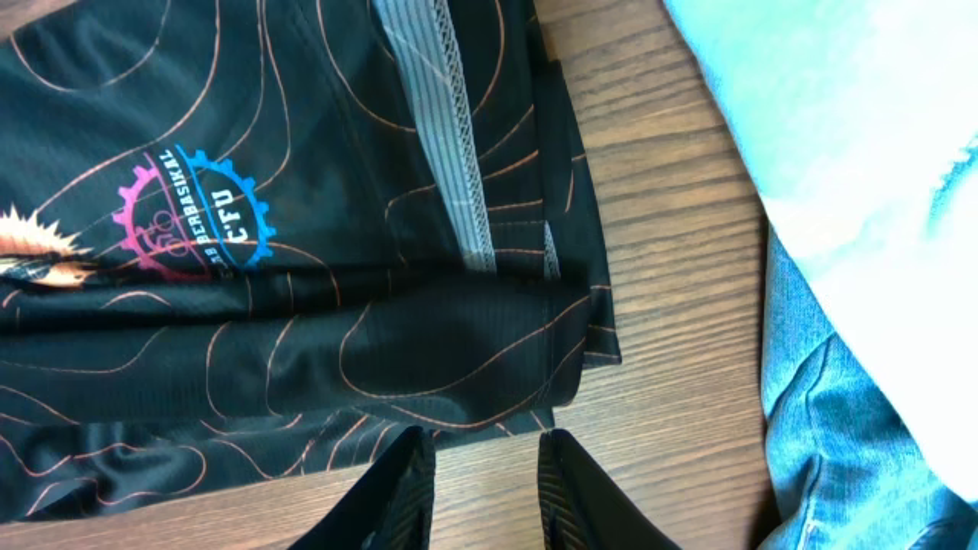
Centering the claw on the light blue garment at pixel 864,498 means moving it 15.4 centimetres to the right and 9.5 centimetres down.
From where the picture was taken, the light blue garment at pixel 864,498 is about 19.9 centimetres away.
